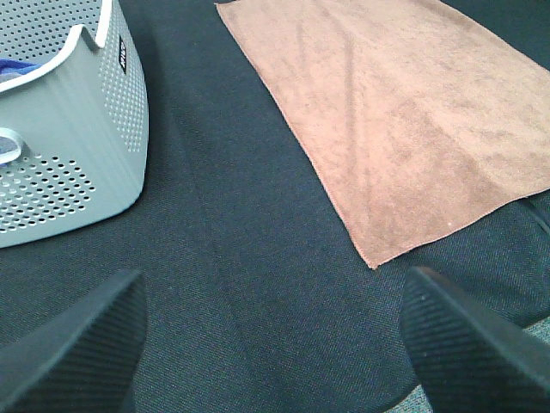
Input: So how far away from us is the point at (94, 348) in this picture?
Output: 8.9 centimeters
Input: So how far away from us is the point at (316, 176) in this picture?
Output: 46.8 centimeters
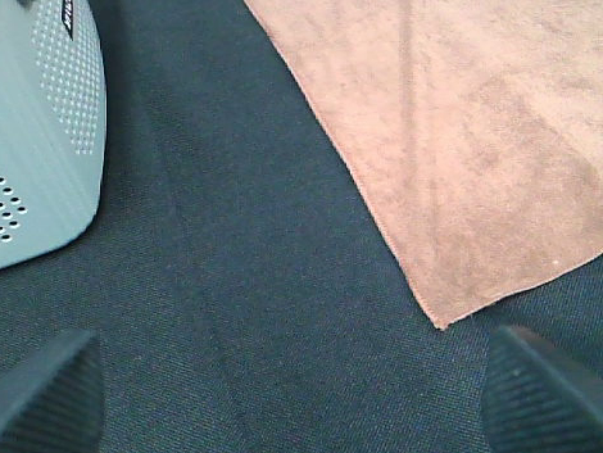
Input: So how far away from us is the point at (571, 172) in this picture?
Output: 45.3 centimeters
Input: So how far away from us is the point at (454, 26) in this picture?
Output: 56.8 centimeters
